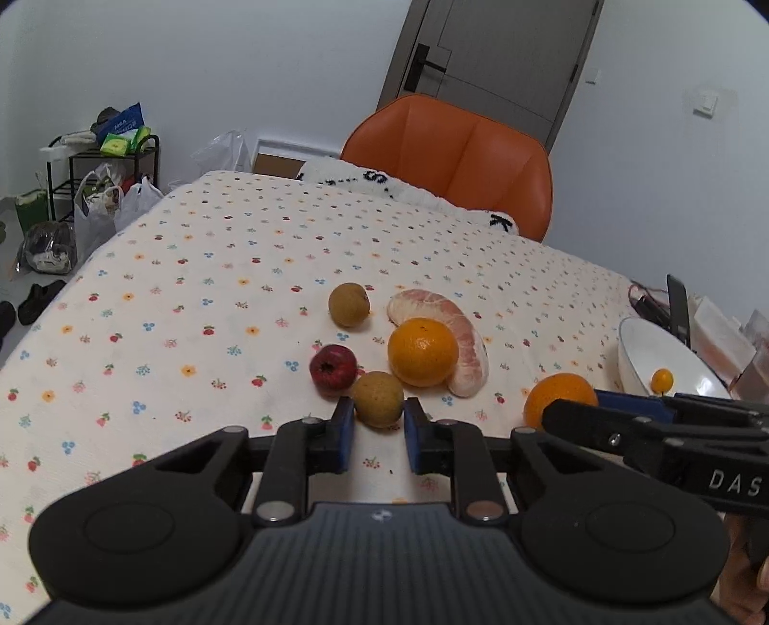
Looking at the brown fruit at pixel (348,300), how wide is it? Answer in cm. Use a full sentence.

In reality, the brown fruit at pixel (348,300) is 2.4 centimeters wide.

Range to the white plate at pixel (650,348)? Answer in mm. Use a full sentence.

In camera coordinates, the white plate at pixel (650,348) has a depth of 293 millimeters.

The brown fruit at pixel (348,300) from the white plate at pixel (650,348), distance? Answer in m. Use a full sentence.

Measured in 3D, the distance from the brown fruit at pixel (348,300) to the white plate at pixel (650,348) is 0.310 meters.

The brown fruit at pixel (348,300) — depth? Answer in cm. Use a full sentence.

In camera coordinates, the brown fruit at pixel (348,300) has a depth of 21.5 centimeters.

